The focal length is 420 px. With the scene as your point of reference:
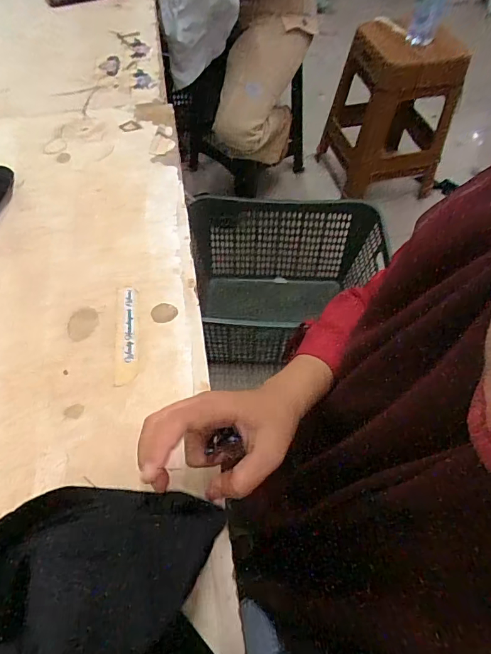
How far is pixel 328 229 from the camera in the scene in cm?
126.0

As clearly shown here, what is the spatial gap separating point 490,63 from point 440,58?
0.672 ft

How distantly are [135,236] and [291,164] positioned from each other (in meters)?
1.334

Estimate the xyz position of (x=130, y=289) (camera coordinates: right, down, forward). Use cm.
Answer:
(-12.3, -4.1, 45.3)

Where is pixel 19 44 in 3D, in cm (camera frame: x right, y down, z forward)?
(-38.6, -48.3, 72.5)

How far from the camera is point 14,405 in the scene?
37.8 cm

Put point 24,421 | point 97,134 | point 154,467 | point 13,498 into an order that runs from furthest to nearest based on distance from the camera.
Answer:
point 97,134 > point 24,421 > point 13,498 > point 154,467

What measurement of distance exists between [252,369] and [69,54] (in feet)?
2.720

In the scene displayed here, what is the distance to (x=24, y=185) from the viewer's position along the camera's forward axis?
21.21 inches

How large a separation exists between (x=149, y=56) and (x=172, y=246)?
1.450ft

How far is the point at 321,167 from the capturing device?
1.736 metres

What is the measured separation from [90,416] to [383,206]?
56.96 inches

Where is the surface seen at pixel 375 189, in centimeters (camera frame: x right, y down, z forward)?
(45.9, -48.5, 150.1)

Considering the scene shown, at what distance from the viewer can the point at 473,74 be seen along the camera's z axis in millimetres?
1275

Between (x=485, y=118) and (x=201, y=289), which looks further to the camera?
(x=485, y=118)

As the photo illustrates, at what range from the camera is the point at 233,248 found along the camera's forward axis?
1319 millimetres

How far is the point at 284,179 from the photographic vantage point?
172.2 cm

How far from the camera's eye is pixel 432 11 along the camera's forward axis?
1119 mm

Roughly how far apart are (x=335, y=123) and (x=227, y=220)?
702mm

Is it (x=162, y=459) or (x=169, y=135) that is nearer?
(x=162, y=459)

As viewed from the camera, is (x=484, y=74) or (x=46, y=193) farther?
(x=484, y=74)

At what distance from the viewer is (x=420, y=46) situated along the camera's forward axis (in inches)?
46.52

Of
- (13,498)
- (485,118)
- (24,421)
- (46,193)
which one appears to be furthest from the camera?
(485,118)
